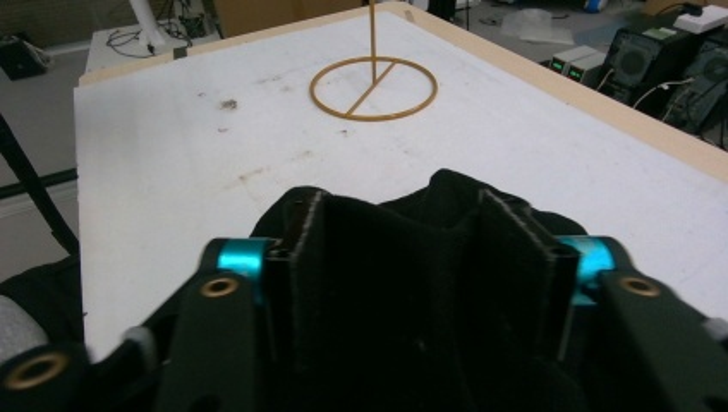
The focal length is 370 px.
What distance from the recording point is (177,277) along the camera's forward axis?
277 millimetres

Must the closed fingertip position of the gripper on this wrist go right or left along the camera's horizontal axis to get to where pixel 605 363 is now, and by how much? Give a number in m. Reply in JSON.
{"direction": "right", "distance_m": 0.032}

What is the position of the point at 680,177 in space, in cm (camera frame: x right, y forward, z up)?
(28.6, 33.5, 2.5)

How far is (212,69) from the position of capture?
1.729 feet

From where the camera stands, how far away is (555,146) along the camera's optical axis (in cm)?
37.4

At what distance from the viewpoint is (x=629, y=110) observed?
0.420 metres

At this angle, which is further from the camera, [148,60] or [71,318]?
[148,60]

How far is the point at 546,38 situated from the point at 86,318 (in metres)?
2.489

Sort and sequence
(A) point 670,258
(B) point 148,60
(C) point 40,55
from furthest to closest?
(C) point 40,55 → (B) point 148,60 → (A) point 670,258

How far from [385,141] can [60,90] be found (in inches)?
85.73

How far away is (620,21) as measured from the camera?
2295 mm

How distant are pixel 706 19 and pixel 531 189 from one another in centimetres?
150.3

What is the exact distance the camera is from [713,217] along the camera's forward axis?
0.984 ft

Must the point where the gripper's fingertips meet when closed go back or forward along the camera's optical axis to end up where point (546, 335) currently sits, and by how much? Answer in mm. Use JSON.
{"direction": "back", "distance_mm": 38}

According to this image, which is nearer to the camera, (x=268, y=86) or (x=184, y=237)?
(x=184, y=237)

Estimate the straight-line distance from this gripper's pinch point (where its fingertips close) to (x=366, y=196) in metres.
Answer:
0.220

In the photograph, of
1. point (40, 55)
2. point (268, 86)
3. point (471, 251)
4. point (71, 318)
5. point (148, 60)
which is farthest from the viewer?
point (40, 55)

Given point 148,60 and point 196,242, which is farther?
point 148,60

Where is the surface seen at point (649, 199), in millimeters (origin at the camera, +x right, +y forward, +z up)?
(245, 317, 5)

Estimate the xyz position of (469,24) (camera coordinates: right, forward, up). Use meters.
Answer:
(0.660, 2.323, 1.129)

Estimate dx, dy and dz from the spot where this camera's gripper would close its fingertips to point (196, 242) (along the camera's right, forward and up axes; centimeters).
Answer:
(-14.4, 18.8, -2.4)

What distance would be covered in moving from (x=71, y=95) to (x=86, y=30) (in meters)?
0.652

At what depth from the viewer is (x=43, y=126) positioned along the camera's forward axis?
162.6cm

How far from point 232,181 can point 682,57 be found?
1650 mm

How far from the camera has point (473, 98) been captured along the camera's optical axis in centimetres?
44.4

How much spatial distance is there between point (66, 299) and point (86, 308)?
0.125m

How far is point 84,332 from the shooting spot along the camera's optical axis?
0.820 feet
